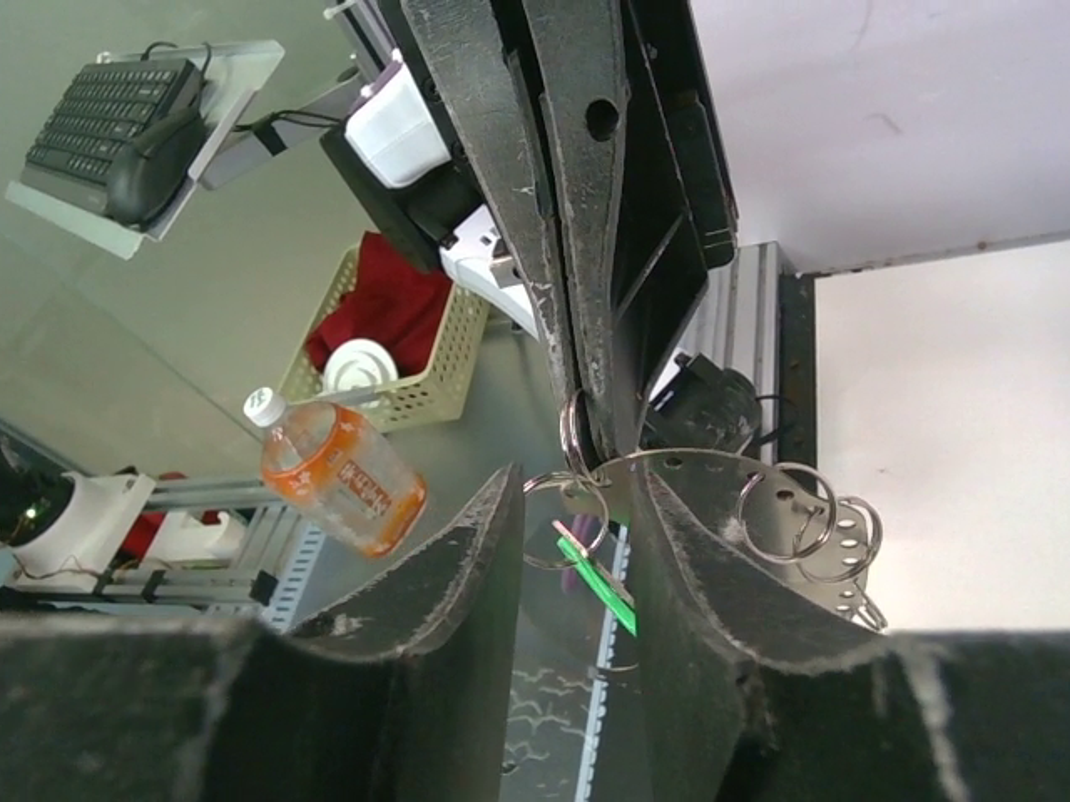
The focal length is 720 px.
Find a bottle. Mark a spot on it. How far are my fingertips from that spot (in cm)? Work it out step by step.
Where the fingertips would meet: at (574, 483), depth: about 14.9 cm
Bottle: at (333, 466), depth: about 62.2 cm
Forward = object depth - fingertip depth = 62.2 - 14.9 = 47.3 cm
Right of the fingertips: about -21.4 cm
Down from the fingertips: about 4.0 cm
Straight-line distance = sqrt(forward^2 + right^2 + down^2) = sqrt(47.3^2 + (-21.4)^2 + 4.0^2) = 52.1 cm
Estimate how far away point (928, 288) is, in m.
0.666
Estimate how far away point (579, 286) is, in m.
0.167
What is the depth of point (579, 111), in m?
0.166
